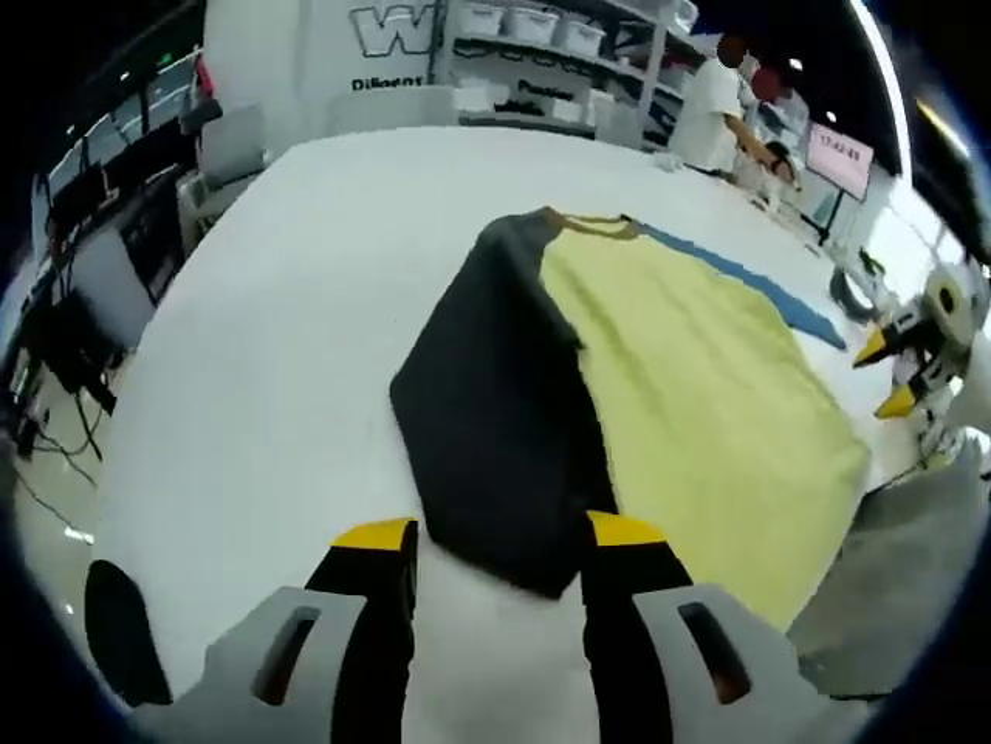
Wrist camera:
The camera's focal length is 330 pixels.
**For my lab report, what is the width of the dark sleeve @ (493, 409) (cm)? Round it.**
Roughly 10 cm

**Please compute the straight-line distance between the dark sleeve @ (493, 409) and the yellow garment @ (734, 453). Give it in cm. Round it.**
Roughly 16 cm

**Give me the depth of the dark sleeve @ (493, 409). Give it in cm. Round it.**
Roughly 17 cm

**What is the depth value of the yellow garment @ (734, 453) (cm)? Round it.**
Roughly 17 cm

